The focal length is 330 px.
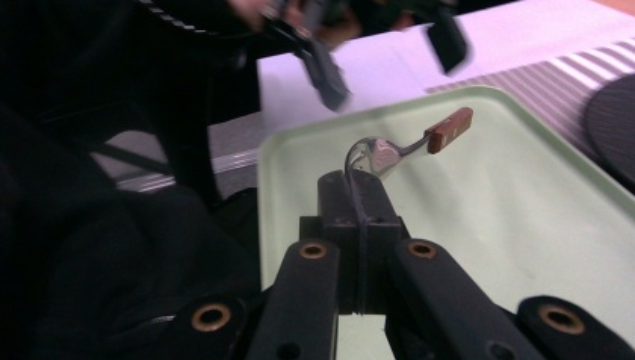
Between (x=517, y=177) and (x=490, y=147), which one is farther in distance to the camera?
(x=490, y=147)

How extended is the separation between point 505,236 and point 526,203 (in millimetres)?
39

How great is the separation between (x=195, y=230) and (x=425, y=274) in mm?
244

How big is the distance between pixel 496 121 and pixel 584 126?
7.2 cm

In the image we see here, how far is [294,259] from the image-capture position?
71mm

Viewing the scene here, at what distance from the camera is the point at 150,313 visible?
21.2 centimetres

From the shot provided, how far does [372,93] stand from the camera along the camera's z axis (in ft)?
1.354

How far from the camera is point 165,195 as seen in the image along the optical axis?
30.2cm

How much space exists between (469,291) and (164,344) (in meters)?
0.053

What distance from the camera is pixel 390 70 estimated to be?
444 mm

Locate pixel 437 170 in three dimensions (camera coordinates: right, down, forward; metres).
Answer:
(0.110, -0.009, 0.299)

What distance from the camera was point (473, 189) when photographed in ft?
0.906

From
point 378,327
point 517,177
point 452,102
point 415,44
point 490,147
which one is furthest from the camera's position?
point 415,44

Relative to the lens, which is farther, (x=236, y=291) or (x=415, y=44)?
(x=415, y=44)

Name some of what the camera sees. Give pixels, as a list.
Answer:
- spoon (375, 158)

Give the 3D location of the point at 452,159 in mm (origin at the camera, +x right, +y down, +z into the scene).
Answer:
(126, -19, 305)

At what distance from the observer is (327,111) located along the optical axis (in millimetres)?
401

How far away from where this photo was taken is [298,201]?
0.301 meters
